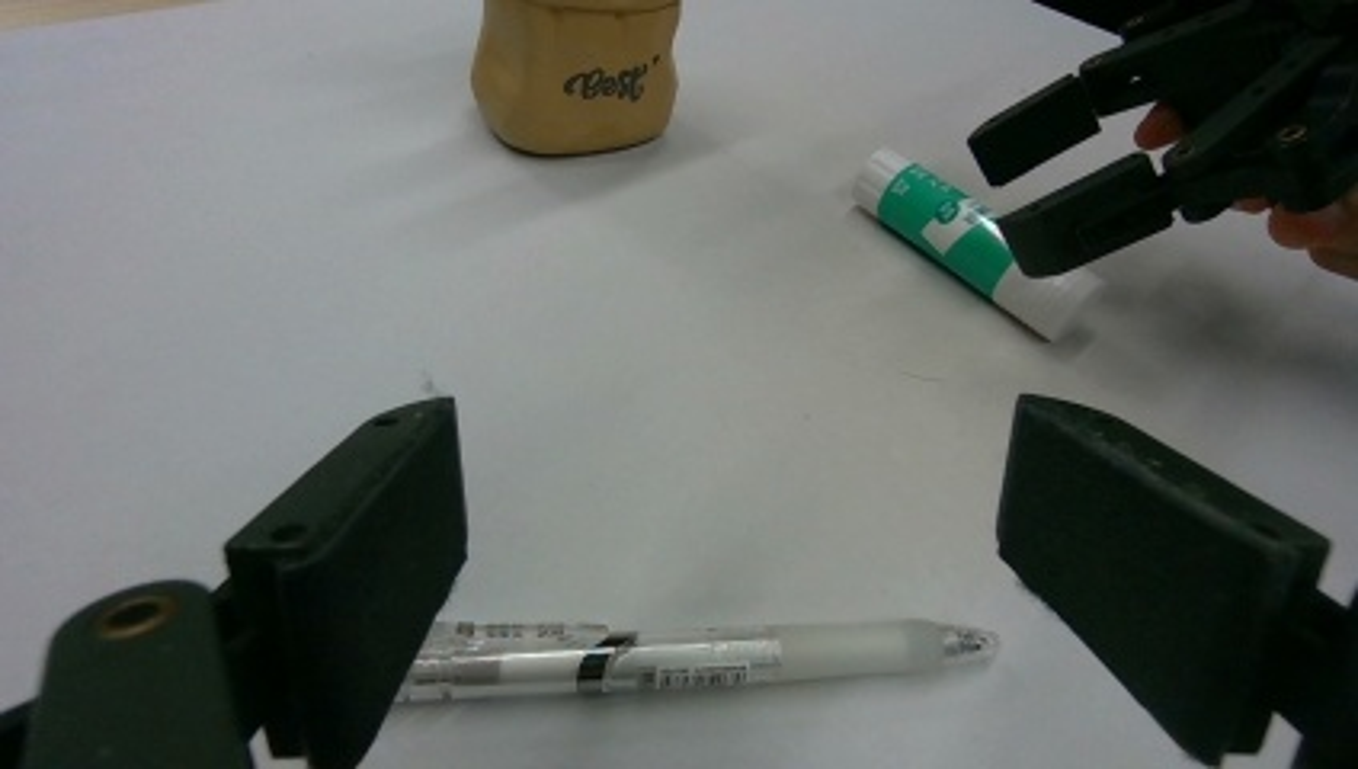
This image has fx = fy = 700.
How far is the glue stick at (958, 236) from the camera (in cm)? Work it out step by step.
True size ≈ 9.5 cm
Opposite edges: (860, 171), (1073, 312)
Size in the image = sqrt((1073 - 860)^2 + (312 - 171)^2) = 255 px
Distance = focal length * true size / size in the image = 700 * 9.5 / 255 = 26.1 cm
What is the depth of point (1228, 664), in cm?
6.6
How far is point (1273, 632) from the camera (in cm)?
6.3
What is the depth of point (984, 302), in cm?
25.7
